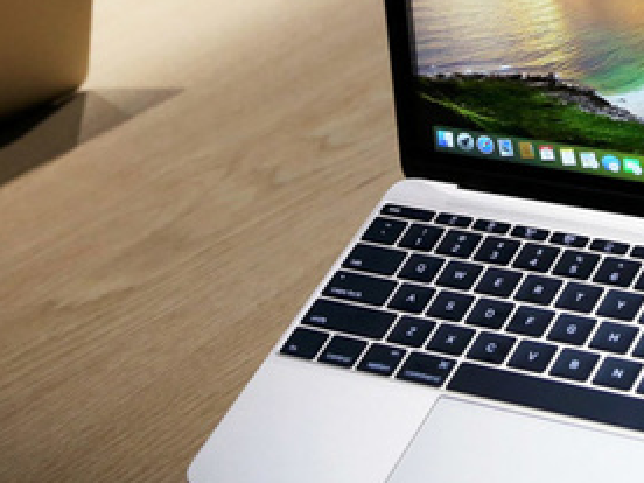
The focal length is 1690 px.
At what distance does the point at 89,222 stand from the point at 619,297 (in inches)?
19.4

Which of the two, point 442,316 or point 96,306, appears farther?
point 96,306

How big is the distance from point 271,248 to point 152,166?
0.64ft

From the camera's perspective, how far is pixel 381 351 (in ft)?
3.33

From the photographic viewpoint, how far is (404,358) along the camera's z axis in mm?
1009

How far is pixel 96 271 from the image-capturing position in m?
1.27

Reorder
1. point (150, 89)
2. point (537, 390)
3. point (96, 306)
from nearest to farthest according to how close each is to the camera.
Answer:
point (537, 390) < point (96, 306) < point (150, 89)

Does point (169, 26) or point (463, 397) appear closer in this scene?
point (463, 397)

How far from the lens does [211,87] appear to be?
157cm

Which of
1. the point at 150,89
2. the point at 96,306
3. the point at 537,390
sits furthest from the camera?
the point at 150,89

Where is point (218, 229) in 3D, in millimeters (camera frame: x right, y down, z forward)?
(-81, -9, 1318)

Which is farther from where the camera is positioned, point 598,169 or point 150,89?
point 150,89

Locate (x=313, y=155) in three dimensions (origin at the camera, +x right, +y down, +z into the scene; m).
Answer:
(-0.01, -0.07, 1.43)

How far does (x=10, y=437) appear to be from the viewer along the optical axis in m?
1.08

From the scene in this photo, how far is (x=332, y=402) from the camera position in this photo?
3.25 ft

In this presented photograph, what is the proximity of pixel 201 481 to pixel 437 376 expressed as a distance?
0.15 metres

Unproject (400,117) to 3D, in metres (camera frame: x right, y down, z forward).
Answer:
(0.05, -0.08, 1.14)

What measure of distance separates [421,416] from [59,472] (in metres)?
0.23

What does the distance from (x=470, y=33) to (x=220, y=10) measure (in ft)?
2.28

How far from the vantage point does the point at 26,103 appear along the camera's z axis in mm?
1530

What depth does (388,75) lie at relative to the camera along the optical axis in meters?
1.56

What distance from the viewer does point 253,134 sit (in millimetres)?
1474
